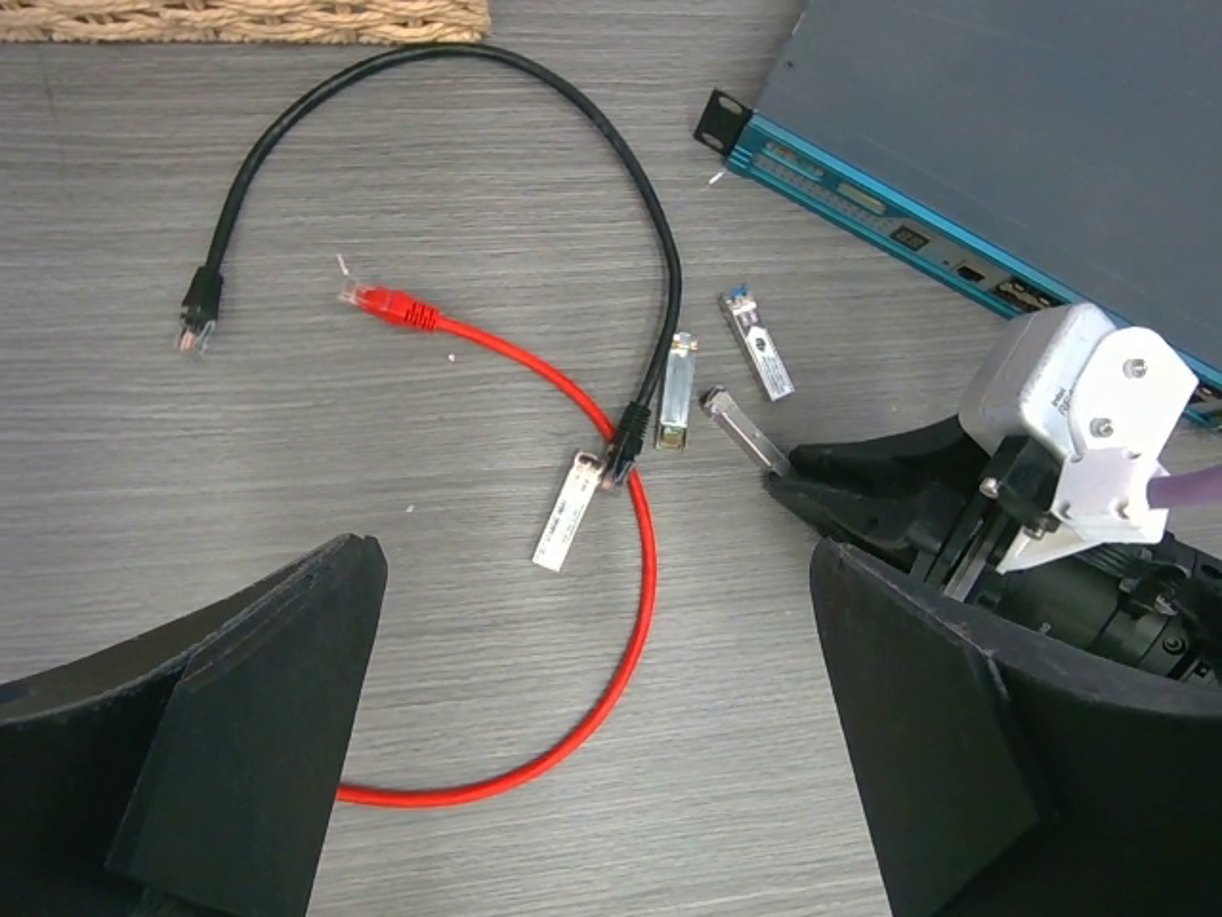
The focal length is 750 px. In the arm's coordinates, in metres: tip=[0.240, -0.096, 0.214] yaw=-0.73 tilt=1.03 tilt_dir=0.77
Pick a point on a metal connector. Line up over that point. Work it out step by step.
Metal connector: pixel (680, 363)
Going straight down, the gripper lands at: (549, 566)
Offset right in the image ≈ 0.060 m
Offset up in the image ≈ 0.094 m
Image right, in the arm's axes = (cos(yaw), sin(yaw)) = (cos(-0.73), sin(-0.73)) = (0.745, -0.667)
Image up, in the arm's axes = (-sin(yaw), cos(yaw)) = (0.667, 0.745)
Move = offset right · image right + offset up · image up = 0.060 · (0.745, -0.667) + 0.094 · (0.667, 0.745) = (0.107, 0.030) m
Goal = tip + move = (0.240, -0.096) + (0.107, 0.030) = (0.347, -0.066) m
Length of the move = √(0.107² + 0.030²) = 0.111 m
Lined up before moving (within 0.02 m)? 0.111 ≥ 0.02, so no
